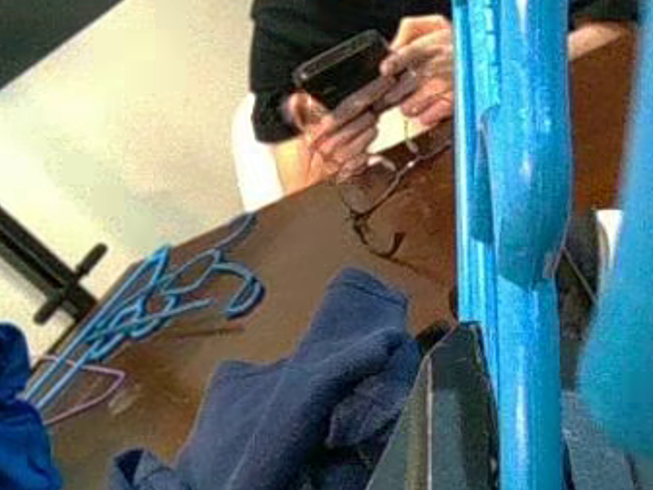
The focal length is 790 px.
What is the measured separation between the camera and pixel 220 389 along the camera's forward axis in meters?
0.376

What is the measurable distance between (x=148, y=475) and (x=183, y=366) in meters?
0.329

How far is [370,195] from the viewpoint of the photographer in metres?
0.683

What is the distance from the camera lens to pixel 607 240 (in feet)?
1.158

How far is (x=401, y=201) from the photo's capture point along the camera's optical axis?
0.624 meters

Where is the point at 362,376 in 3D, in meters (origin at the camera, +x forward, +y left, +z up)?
(0.300, -0.014, -0.049)

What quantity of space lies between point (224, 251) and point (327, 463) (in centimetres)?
57.9

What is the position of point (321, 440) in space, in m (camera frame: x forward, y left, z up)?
(0.302, 0.001, -0.074)

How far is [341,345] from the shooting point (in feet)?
1.066

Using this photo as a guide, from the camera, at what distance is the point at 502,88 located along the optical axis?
0.220 feet

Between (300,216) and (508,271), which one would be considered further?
(300,216)

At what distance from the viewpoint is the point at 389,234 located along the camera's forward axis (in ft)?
1.933

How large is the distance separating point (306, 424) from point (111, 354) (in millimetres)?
576

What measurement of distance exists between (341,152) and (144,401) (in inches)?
11.12

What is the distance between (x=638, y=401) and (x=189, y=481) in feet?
0.959

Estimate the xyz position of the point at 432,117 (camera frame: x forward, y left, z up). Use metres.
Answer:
(0.711, -0.097, 0.117)

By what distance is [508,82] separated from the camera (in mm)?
66

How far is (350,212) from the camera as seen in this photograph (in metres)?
0.682
